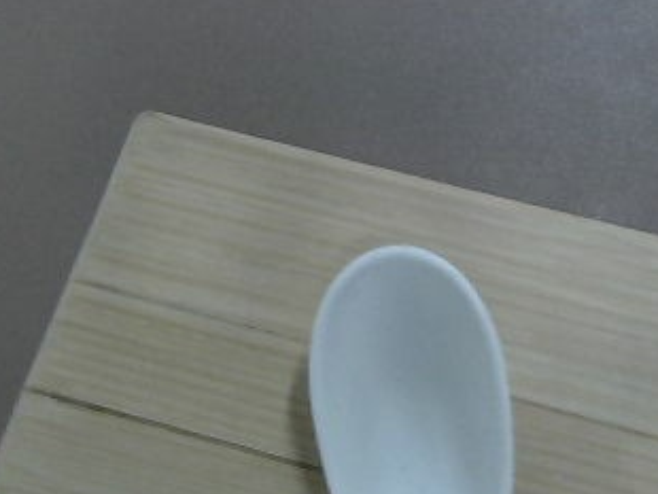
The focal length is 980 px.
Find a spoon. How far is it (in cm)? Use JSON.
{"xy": [410, 401], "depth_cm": 18.1}
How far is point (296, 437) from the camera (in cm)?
18.6
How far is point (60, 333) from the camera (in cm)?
19.4
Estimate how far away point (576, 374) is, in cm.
19.1
